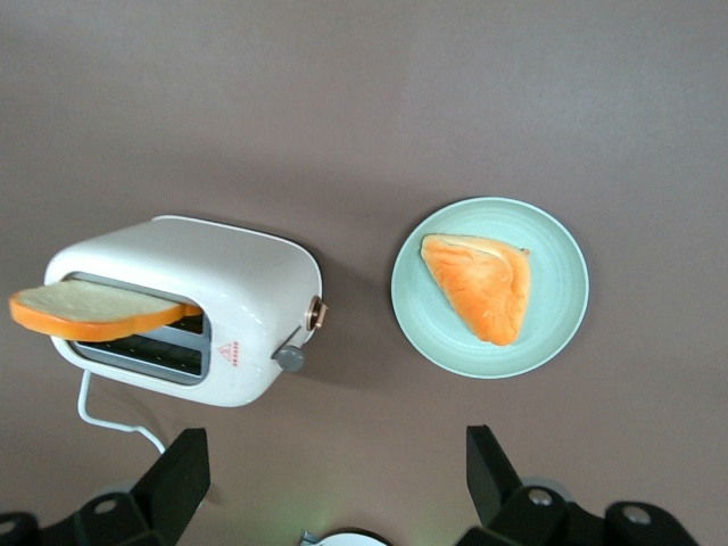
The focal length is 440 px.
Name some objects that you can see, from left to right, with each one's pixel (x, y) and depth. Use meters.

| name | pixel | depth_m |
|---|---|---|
| bread slice | [75, 309] | 0.324 |
| white toaster | [258, 295] | 0.375 |
| bread slice | [487, 282] | 0.432 |
| light green plate | [559, 300] | 0.459 |

